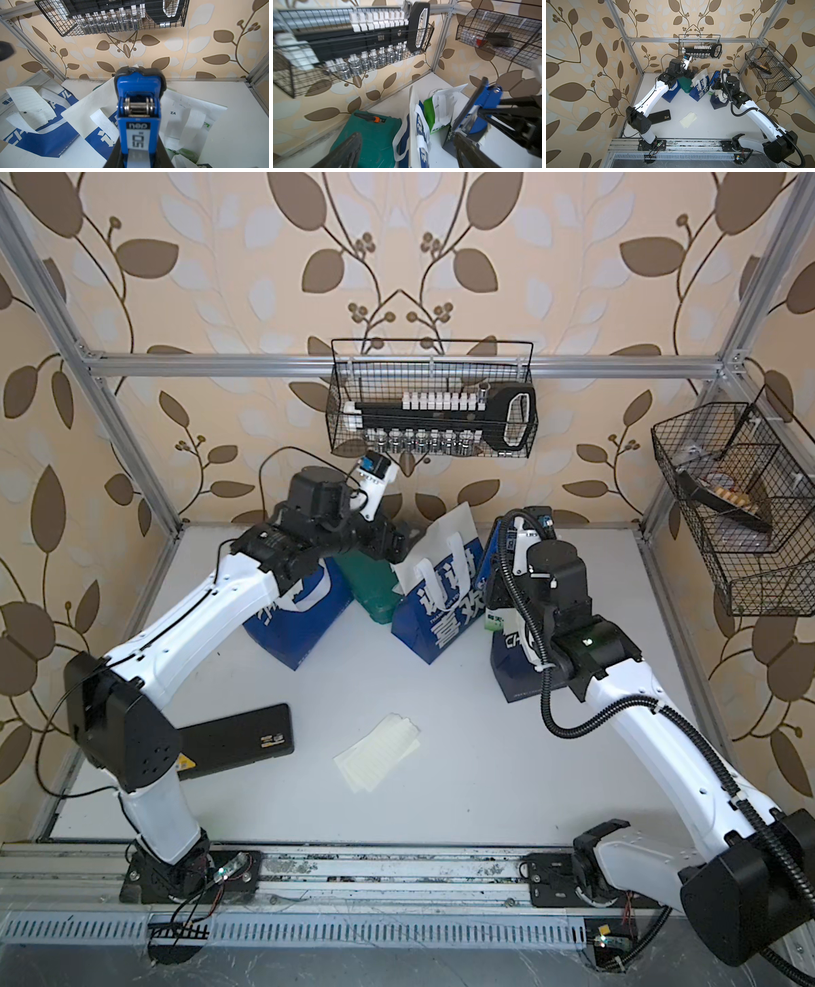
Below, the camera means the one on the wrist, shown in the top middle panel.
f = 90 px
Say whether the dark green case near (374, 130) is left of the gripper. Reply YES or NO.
YES

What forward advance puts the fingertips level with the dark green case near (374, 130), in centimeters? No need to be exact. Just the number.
21

